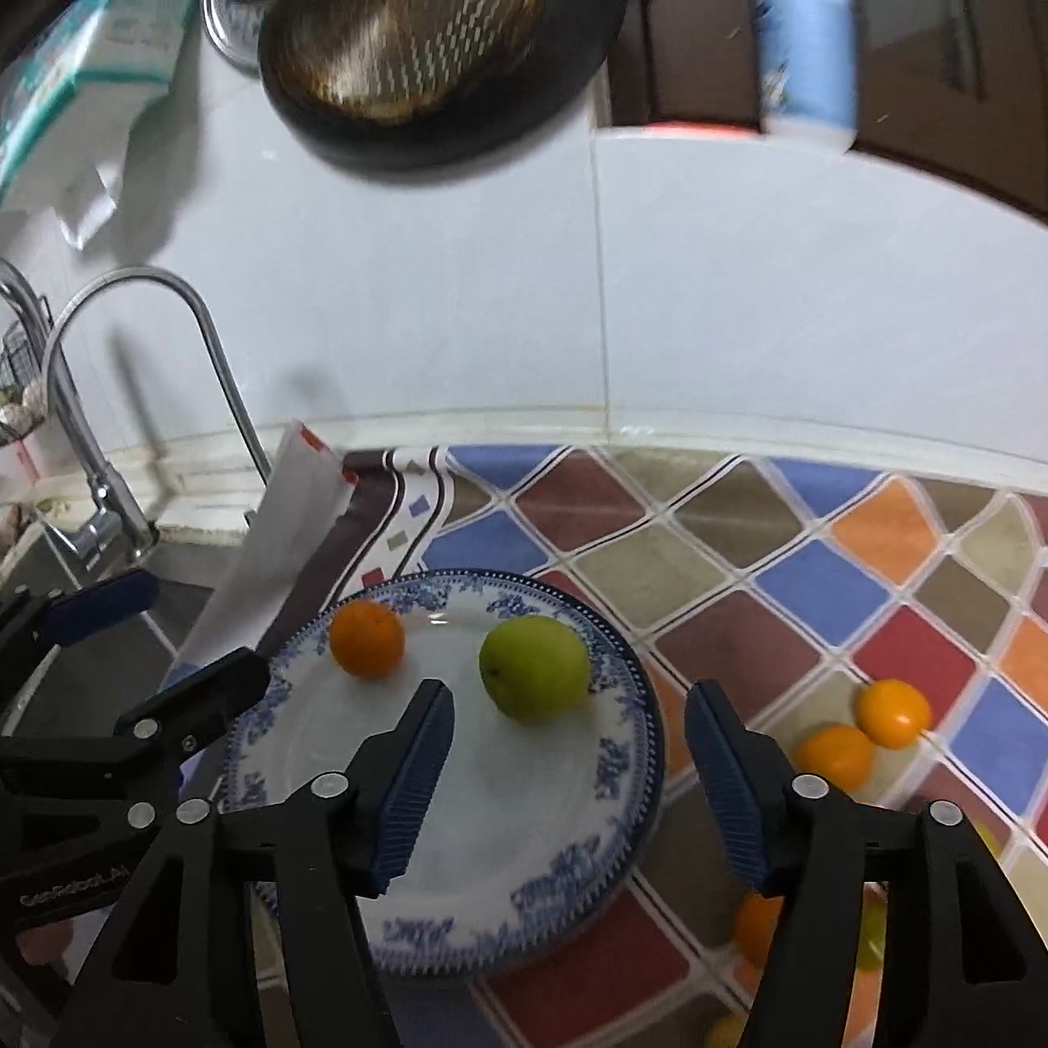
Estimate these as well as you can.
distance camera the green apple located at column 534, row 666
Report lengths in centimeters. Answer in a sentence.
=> Looking through the camera, the green apple located at column 534, row 666 is about 19.9 centimeters away.
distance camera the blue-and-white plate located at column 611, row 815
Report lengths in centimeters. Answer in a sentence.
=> Looking through the camera, the blue-and-white plate located at column 611, row 815 is about 17.9 centimeters away.
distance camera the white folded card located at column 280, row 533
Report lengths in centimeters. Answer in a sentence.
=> Looking through the camera, the white folded card located at column 280, row 533 is about 29.6 centimeters away.
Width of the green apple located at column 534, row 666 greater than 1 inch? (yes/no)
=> yes
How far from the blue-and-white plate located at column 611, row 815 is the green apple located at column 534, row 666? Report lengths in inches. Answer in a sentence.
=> The green apple located at column 534, row 666 and the blue-and-white plate located at column 611, row 815 are 2.7 inches apart.
